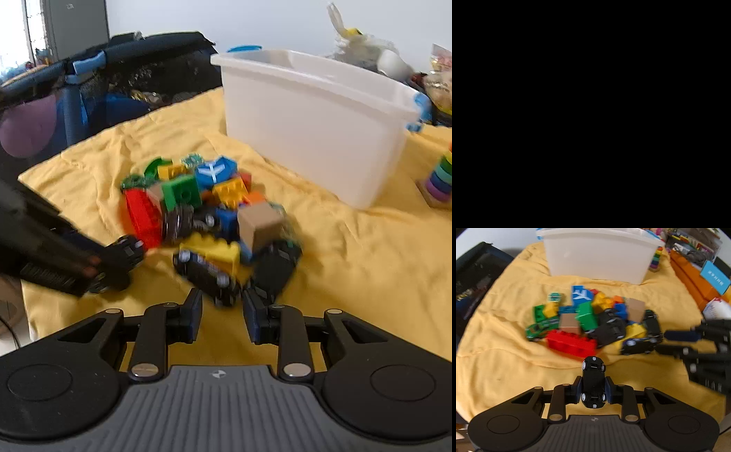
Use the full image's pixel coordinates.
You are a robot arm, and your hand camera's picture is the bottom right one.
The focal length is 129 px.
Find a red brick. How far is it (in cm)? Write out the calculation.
Location: (571, 343)
Endpoints: (568, 353), (574, 333)
Apparent size = √((574 − 568)² + (353 − 333)²) = 21 px
Real size ≈ 3.0 cm
Depth = focal length × real size ÷ apparent size = 129 × 3.0 ÷ 21 = 18.4 cm
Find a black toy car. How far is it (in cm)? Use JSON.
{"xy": [593, 383], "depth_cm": 13.3}
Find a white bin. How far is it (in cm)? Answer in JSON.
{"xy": [598, 257], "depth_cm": 21.5}
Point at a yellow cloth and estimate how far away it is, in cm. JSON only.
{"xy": [498, 365], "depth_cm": 15.7}
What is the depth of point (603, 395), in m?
0.129
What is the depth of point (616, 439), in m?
0.046
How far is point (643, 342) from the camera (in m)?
0.165
